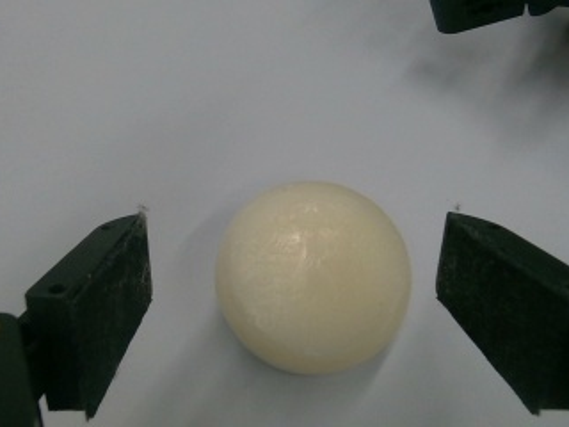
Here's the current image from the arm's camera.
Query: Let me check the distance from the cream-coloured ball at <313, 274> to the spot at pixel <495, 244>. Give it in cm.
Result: 5.5 cm.
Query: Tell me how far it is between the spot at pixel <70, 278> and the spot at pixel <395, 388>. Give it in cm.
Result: 11.9 cm.
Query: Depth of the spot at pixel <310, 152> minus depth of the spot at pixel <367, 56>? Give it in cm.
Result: -3.6 cm.
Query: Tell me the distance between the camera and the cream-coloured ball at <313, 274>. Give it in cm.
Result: 12.4 cm.
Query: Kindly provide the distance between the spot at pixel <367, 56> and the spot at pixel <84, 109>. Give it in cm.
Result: 15.9 cm.
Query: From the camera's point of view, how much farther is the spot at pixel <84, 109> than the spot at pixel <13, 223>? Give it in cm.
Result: 3.4 cm.
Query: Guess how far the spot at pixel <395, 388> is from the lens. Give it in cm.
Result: 14.1 cm.
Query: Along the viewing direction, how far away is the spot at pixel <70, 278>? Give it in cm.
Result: 6.6 cm.
